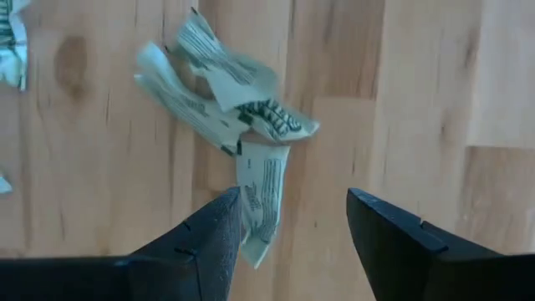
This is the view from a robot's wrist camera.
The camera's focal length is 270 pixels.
The green-and-white packet @ (261, 162) lies to the gripper's left.
